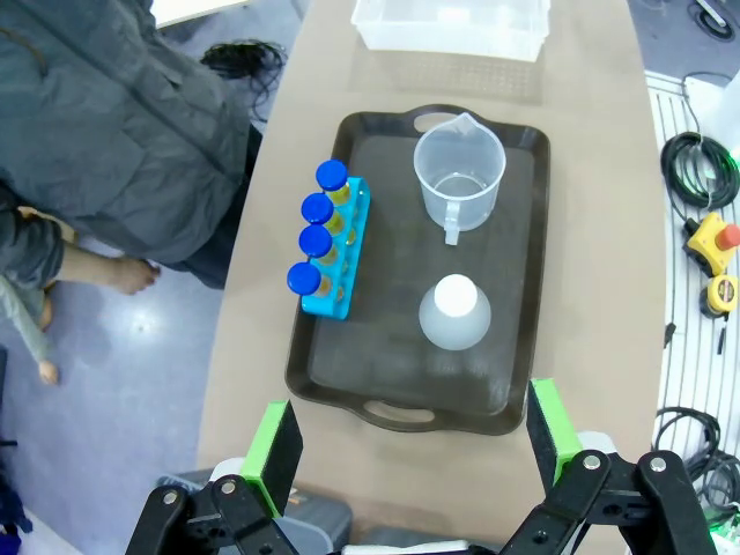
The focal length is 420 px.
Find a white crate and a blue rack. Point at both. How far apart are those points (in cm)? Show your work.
White crate: at (479, 28), depth ≈ 50.6 cm
Blue rack: at (355, 211), depth ≈ 52.7 cm
Gap across the image ≈ 32.1 cm
Depth gap = 52.7 − 50.6 = 2.1 cm
Straight-line distance = √(gap across the image² + depth gap²) = √(32.1² + 2.1²) = 32.2 cm
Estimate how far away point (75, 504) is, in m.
1.55
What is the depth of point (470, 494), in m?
0.46
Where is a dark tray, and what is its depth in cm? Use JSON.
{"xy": [374, 357], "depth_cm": 50.9}
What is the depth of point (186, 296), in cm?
162.5
